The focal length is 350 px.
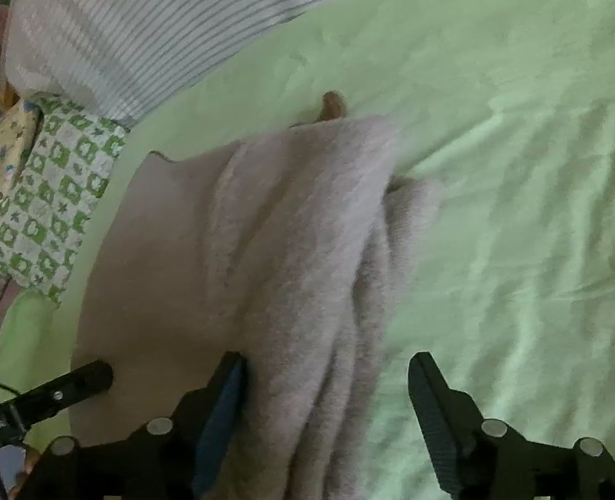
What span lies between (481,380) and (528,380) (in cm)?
1.9

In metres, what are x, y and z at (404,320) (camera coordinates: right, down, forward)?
(0.039, 0.028, 0.137)

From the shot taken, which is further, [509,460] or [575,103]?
[575,103]

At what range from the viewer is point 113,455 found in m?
0.07

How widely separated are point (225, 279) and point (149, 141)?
349 millimetres

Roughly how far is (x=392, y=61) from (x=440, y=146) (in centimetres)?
8.4

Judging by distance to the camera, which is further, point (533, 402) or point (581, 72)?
point (581, 72)

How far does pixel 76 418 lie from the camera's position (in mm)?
160

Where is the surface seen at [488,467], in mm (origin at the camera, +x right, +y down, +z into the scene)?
(41, 49, 61)

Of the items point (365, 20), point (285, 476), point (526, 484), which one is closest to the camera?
point (526, 484)

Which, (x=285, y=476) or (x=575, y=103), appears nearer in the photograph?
(x=285, y=476)

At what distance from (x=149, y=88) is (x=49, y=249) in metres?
0.33

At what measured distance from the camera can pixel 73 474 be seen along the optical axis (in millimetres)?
54

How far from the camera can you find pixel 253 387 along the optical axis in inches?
4.15

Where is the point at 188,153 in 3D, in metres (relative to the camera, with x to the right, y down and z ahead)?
(-0.116, -0.095, 0.321)

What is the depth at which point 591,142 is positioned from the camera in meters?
0.12

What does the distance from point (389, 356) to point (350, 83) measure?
0.565 feet

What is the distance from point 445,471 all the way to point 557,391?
0.206 feet

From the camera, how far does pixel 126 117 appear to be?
18.86 inches

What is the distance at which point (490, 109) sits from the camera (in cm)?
15.1

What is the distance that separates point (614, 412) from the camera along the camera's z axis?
0.253 feet

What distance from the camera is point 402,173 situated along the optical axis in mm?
160

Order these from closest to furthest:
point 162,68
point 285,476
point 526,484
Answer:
1. point 526,484
2. point 285,476
3. point 162,68
